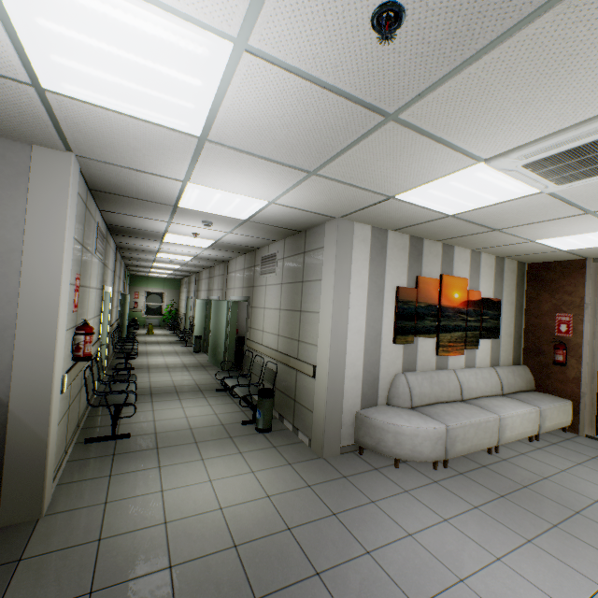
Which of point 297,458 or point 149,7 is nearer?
point 149,7

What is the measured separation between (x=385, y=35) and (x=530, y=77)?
87 centimetres

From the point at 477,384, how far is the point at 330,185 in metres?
4.52

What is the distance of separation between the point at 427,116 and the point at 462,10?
2.24 ft

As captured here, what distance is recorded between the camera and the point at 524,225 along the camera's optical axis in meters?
3.93

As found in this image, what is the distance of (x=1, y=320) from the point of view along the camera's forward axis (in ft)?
8.37

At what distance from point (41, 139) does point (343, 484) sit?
452cm

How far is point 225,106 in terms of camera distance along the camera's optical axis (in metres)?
1.94

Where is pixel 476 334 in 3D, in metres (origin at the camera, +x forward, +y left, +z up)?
(5.57, -3.32, -0.65)

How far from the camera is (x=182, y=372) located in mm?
8266

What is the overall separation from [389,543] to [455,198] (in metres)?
3.39

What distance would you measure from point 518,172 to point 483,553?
3.24 meters

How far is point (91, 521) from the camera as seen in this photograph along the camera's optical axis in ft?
8.73

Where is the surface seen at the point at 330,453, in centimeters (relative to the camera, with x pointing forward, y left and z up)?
(411, -43, -212)

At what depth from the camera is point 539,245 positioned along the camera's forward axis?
4883 millimetres

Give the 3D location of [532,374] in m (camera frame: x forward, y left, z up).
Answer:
(6.27, -4.89, -1.58)

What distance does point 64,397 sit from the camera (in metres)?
3.30

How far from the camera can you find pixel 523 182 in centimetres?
263

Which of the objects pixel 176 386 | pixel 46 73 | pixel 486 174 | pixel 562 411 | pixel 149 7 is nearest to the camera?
pixel 149 7

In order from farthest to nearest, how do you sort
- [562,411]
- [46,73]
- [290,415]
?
[562,411], [290,415], [46,73]

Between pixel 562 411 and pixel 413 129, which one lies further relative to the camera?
pixel 562 411

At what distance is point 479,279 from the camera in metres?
5.71
